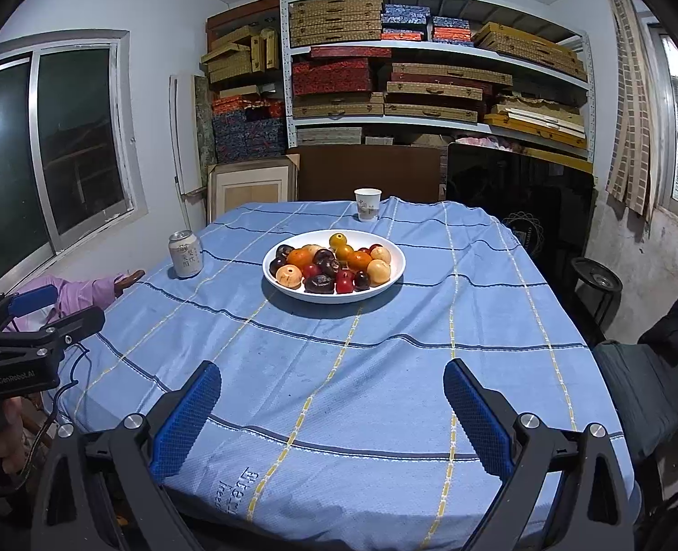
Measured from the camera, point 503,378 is 288 mm away.
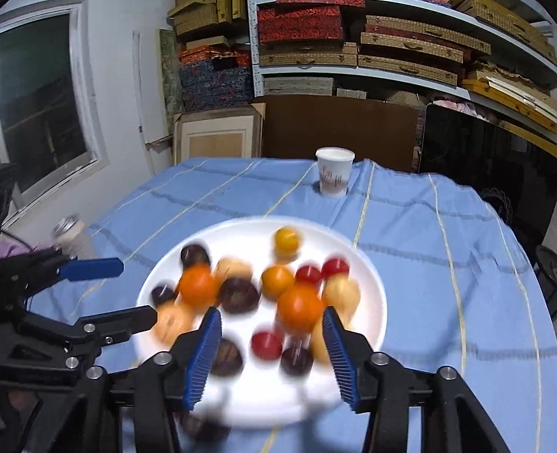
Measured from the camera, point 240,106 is 1292 mm away.
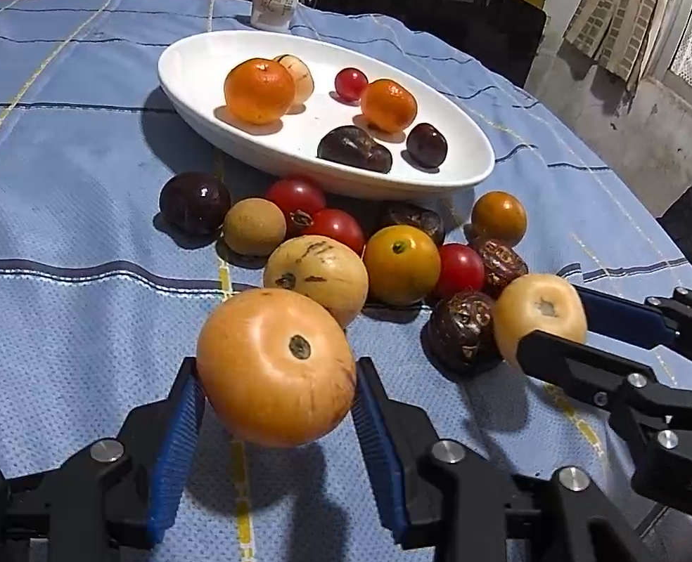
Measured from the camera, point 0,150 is 191 mm away.
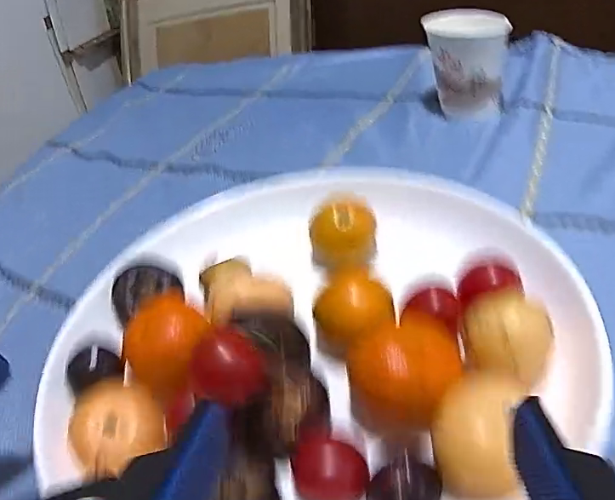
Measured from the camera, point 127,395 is 208 mm away.
